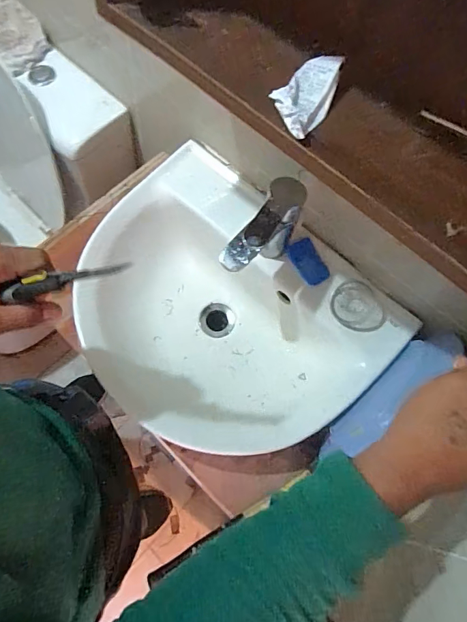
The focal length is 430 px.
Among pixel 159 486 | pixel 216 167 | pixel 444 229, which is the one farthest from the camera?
pixel 159 486

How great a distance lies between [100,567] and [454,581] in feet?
1.155

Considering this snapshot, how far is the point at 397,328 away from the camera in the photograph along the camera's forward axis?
64.9 cm

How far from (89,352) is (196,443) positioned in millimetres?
193

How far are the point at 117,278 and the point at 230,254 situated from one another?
10.44 inches

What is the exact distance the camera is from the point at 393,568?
0.408 meters

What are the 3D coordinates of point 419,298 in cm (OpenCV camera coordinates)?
(26.1, -1.9, 62.6)

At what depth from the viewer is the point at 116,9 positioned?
0.393 meters

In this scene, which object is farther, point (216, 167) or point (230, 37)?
point (216, 167)

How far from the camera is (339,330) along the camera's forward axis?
2.299ft

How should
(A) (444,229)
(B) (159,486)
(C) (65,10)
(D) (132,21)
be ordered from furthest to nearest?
(B) (159,486)
(C) (65,10)
(D) (132,21)
(A) (444,229)

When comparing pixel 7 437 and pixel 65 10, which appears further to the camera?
pixel 65 10

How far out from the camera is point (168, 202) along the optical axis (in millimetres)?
713

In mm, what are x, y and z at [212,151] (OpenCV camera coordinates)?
(-36, -272, 713)

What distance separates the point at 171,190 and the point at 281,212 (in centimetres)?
25.4

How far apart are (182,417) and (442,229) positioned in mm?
413

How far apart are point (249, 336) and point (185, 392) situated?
16.0 cm

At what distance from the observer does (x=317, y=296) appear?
657 millimetres

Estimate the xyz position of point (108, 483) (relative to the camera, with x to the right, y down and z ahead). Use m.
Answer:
(-0.147, 0.201, 0.514)

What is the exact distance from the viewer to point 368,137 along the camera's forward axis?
1.199ft

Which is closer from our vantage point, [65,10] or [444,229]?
[444,229]

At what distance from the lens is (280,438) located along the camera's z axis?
1.944 feet

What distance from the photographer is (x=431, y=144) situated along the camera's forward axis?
1.227 feet
